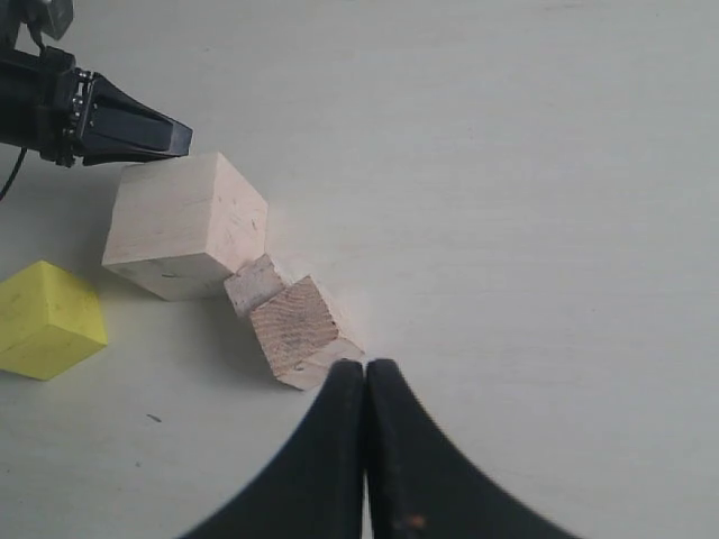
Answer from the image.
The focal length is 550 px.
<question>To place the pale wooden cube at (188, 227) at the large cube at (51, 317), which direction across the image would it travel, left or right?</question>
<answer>Left</answer>
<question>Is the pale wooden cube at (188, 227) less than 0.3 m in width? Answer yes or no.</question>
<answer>Yes</answer>
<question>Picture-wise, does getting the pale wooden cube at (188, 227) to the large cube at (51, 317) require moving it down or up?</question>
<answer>Down</answer>
